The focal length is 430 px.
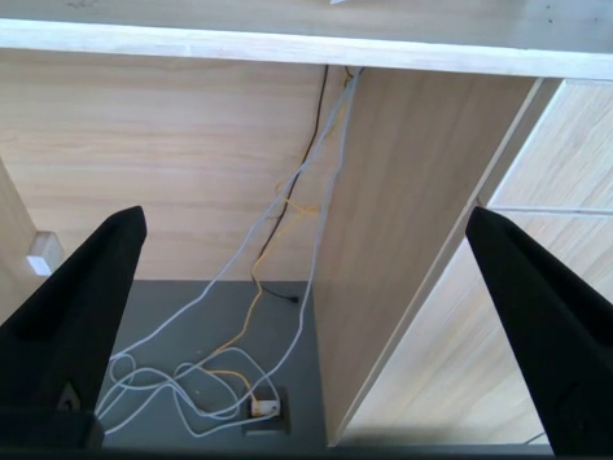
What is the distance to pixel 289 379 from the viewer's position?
113.7 cm

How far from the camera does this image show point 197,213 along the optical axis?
42.94 inches

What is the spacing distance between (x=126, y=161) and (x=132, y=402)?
598 millimetres

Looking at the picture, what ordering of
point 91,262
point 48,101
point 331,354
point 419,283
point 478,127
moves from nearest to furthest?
point 91,262
point 478,127
point 419,283
point 48,101
point 331,354

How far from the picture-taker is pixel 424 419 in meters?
0.808

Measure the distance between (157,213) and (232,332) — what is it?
0.387m

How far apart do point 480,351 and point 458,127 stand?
0.298 m

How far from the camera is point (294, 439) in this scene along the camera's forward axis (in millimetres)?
1050

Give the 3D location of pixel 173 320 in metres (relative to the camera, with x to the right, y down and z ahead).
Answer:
(-0.376, 0.257, 1.204)

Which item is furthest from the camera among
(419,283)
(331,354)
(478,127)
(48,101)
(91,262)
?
(331,354)

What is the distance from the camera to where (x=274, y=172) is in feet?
3.313

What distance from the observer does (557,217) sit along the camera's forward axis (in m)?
0.373

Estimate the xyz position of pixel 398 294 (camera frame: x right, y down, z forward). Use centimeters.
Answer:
(12.8, 9.1, 61.3)

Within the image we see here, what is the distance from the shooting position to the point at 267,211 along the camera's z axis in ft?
3.581

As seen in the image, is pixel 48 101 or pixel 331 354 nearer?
pixel 48 101

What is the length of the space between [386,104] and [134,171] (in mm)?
602

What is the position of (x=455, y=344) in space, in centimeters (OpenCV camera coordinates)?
(19.1, 14.7, 57.1)

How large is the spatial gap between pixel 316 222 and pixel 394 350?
1.833ft

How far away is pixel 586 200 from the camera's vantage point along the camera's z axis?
1.177ft

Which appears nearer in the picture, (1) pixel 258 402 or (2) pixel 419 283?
(2) pixel 419 283

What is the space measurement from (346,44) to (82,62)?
2.466 ft

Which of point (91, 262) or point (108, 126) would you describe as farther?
point (108, 126)

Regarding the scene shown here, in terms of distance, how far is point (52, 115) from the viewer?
2.856 feet
